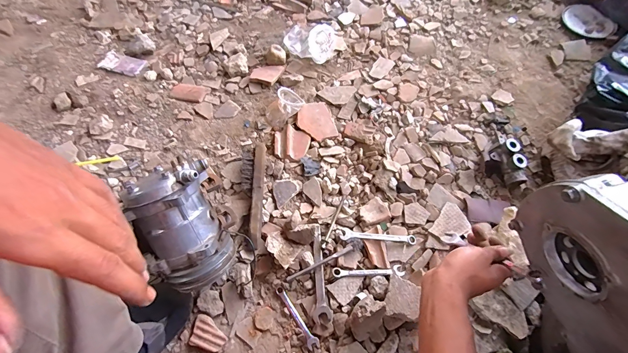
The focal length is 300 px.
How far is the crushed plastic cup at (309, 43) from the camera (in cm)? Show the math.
Opposite edges: (282, 42), (336, 42)
Physical size across the view ~ 14.3 cm
Size in the image = 336 - 282 = 54 px
Distance from the camera = focal length * physical size / size in the image = 300 * 14.3 / 54 = 79.4 cm
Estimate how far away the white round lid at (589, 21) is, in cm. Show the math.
Opposite edges: (566, 7), (608, 36)
Physical size across the view ~ 14.8 cm
Size in the image = sqrt((608 - 566)**2 + (36 - 7)**2) = 51 px
Distance from the camera = focal length * physical size / size in the image = 300 * 14.8 / 51 = 87.1 cm
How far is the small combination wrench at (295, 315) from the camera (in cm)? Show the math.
Opposite edges: (281, 287), (315, 346)
Physical size across the view ~ 13.0 cm
Size in the image = sqrt((315 - 281)**2 + (346 - 287)**2) = 68 px
Distance from the camera = focal length * physical size / size in the image = 300 * 13.0 / 68 = 57.4 cm
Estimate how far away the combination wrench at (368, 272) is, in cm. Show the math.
Opposite edges: (332, 272), (405, 271)
Physical size across the view ~ 14.2 cm
Size in the image = sqrt((405 - 332)**2 + (272 - 271)**2) = 73 px
Distance from the camera = focal length * physical size / size in the image = 300 * 14.2 / 73 = 58.4 cm
